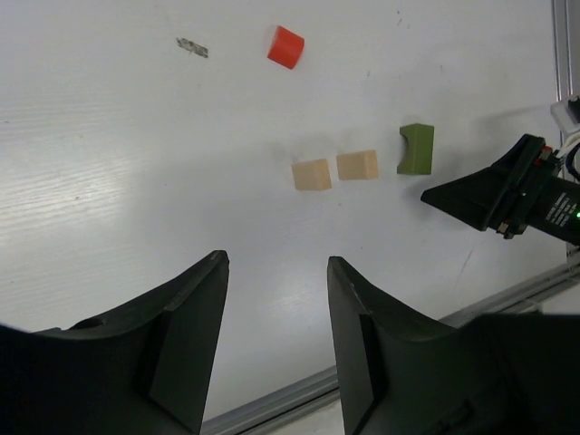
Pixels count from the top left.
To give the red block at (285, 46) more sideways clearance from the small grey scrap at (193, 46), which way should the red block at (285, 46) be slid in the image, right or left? Right.
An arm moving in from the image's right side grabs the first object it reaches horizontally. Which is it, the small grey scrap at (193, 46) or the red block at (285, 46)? The red block.
